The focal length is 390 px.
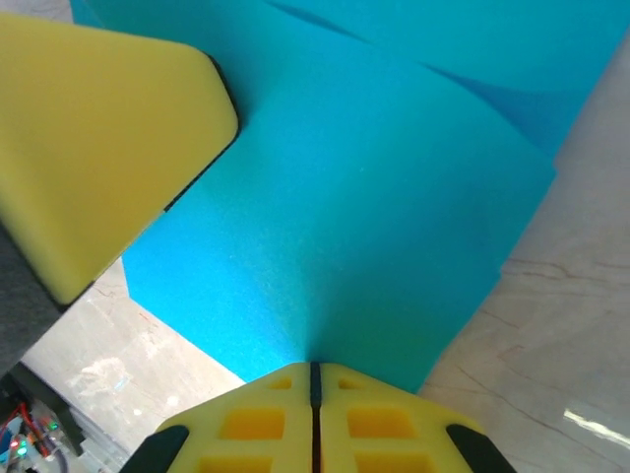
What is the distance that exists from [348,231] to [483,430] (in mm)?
46

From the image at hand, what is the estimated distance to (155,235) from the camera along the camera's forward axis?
10.7 cm

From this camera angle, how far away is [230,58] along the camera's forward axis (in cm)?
6.6

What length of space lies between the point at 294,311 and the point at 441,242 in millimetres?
40

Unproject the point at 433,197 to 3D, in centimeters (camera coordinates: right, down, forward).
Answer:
(1.9, -0.6, 5.8)

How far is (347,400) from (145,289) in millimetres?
83

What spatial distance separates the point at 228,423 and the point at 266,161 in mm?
48

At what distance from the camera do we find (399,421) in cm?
6.9

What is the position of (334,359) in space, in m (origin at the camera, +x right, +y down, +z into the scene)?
(0.005, 0.028, 0.088)

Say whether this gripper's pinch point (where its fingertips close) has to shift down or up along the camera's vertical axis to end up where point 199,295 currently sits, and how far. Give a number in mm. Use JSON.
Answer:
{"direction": "up", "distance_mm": 19}

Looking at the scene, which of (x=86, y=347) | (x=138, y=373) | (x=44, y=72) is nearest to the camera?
(x=44, y=72)

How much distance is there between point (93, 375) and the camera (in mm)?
215

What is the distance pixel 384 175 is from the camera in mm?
61

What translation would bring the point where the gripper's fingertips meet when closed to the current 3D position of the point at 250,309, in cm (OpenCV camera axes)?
(-1.7, -1.7, 0.5)

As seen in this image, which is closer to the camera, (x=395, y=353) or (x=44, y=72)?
(x=44, y=72)

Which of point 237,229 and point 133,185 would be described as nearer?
point 133,185

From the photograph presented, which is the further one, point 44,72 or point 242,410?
point 242,410

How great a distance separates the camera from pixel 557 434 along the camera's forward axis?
0.065 metres

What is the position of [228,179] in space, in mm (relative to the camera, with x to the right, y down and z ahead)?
(-17, -12, 81)

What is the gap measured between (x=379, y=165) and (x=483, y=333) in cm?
3.3

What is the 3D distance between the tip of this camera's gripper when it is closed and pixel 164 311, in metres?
0.060

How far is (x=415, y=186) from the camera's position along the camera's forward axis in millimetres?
59

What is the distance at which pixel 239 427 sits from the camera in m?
0.071

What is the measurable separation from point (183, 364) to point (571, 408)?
117mm

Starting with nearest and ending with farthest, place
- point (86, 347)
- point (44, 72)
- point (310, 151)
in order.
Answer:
point (44, 72) < point (310, 151) < point (86, 347)

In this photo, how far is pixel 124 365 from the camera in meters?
0.175

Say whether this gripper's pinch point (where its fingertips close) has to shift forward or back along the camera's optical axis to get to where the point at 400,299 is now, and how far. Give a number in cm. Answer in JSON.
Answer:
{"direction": "back", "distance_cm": 2.3}
